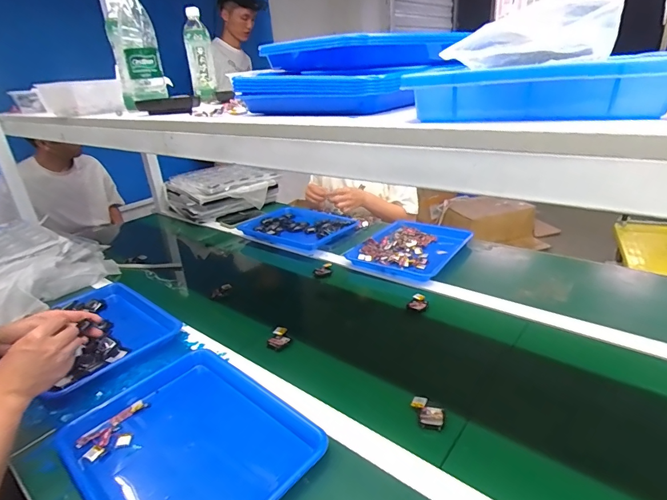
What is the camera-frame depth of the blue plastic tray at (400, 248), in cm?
106.4
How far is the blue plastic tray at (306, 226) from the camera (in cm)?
129.5
